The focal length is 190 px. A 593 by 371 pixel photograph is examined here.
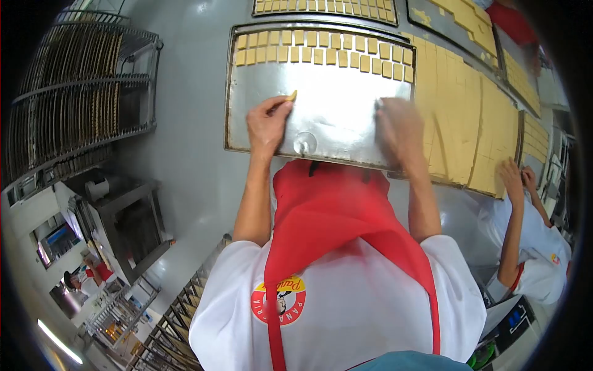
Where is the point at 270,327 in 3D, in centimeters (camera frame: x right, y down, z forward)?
(-2.1, 14.2, 16.1)

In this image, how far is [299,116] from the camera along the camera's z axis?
16.57 inches

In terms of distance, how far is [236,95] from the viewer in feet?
1.33

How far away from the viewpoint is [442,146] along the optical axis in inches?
15.26

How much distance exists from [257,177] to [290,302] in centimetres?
24.2

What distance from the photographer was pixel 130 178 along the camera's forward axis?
65.48 inches

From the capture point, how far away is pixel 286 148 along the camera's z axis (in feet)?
1.47

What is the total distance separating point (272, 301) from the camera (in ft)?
0.62

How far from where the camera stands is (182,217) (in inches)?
85.06

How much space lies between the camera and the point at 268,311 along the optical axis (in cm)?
17.9

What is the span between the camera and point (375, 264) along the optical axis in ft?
0.68

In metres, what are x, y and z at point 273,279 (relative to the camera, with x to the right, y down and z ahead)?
(-0.021, 0.108, 0.216)

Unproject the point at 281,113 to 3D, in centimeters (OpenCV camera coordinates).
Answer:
(-1.7, -15.5, 35.3)
